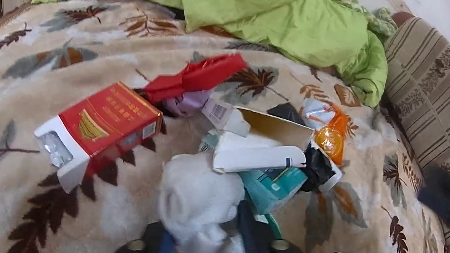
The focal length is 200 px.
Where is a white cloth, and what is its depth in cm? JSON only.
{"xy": [197, 199], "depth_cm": 9.2}
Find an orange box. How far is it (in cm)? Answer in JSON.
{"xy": [97, 129], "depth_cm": 12.4}
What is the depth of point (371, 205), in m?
0.195
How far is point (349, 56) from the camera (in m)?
0.445
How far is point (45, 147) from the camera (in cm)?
11.7
